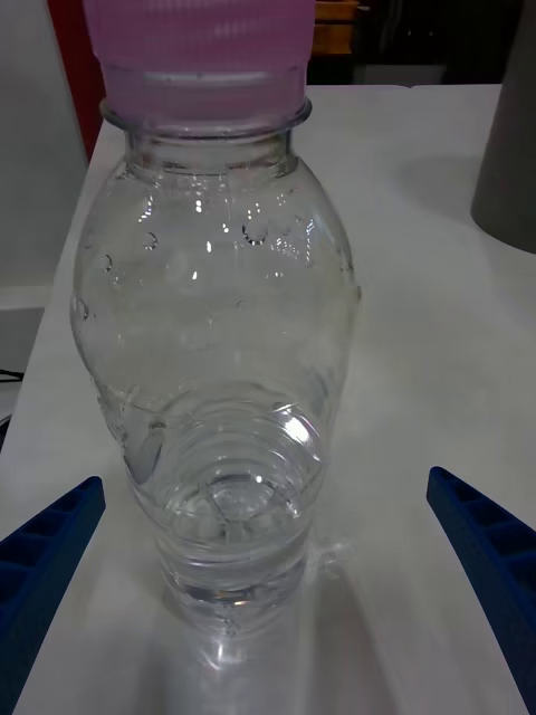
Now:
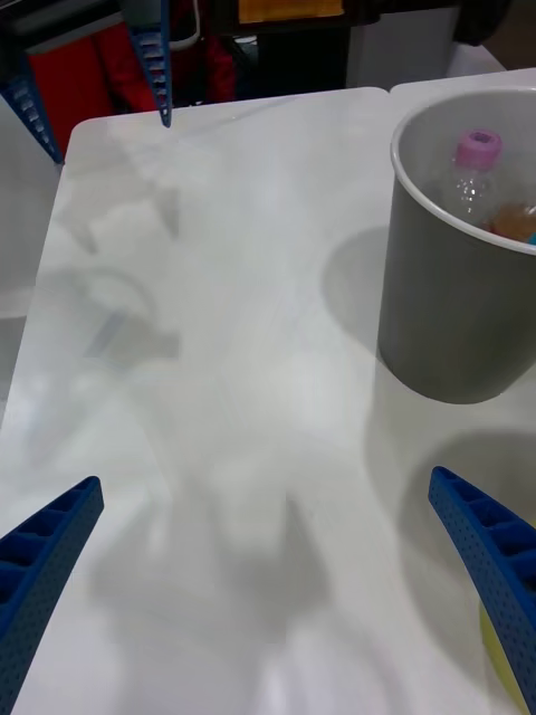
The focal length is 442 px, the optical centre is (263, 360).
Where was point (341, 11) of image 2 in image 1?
[348, 51]
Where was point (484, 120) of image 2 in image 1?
out of view
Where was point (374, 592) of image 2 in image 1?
out of view
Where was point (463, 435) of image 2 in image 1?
out of view
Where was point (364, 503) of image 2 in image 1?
[504, 327]
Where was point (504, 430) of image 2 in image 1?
out of view
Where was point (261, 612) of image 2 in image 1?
[424, 414]
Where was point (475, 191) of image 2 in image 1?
out of view
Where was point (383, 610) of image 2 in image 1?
out of view
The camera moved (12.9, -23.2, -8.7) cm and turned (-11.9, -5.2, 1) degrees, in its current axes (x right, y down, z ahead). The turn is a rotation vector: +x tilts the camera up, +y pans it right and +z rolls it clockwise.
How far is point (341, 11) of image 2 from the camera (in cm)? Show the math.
In image 1: (348, 51)
Lens distortion: too large to triangulate
Estimated depth ~ 107.1 cm
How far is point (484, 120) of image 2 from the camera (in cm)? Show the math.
In image 1: out of view, so can't triangulate
Estimated depth ~ 37.7 cm
